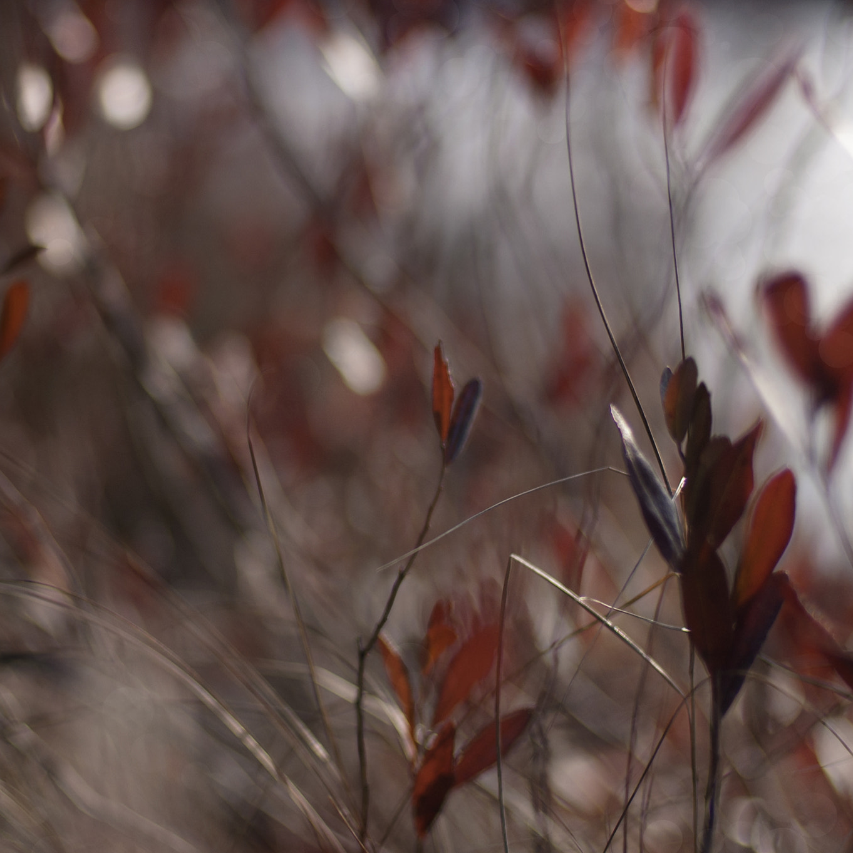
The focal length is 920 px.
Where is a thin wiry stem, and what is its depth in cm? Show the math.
Location: (587, 262)
Edges: (560, 23), (667, 485)
Apparent size = √((667 - 560)² + (485 - 23)²) = 474 px
Physical size ≈ 8.7 cm
Depth = focal length · physical size / apparent size = 920 · 8.7 / 474 = 16.9 cm
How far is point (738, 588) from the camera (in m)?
0.162
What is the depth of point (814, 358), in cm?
21.1
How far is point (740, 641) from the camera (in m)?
0.159
